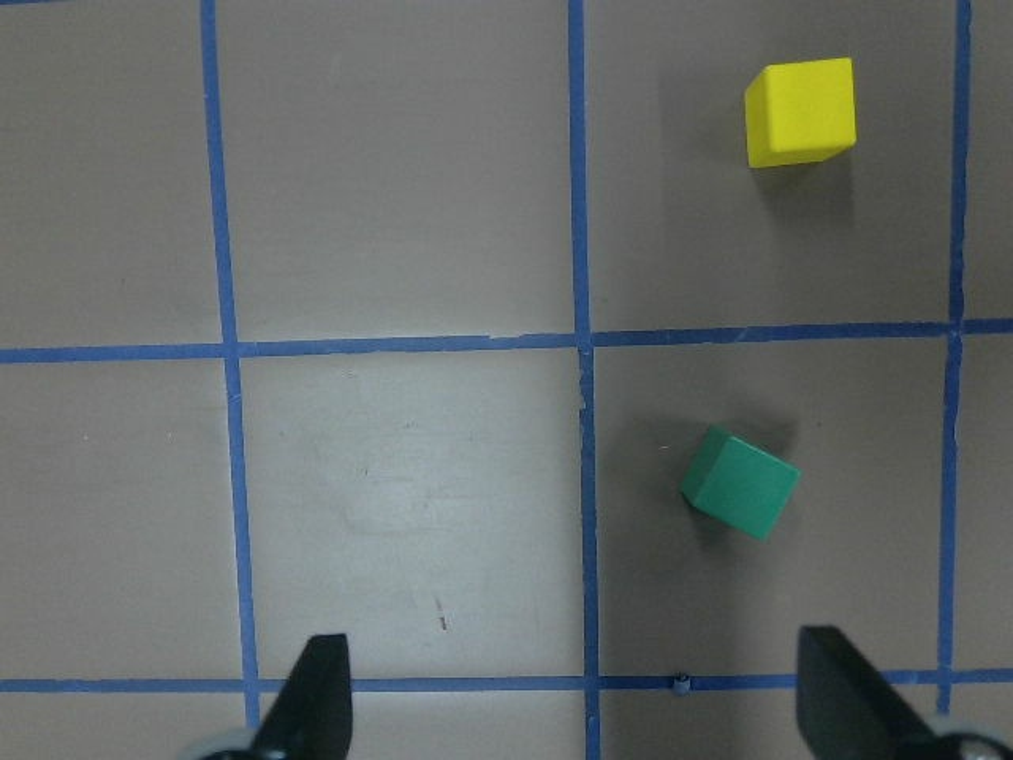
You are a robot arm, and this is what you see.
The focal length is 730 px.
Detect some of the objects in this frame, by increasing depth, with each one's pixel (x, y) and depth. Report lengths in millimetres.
1. yellow cube: [801, 111]; 423 mm
2. green cube: [732, 480]; 443 mm

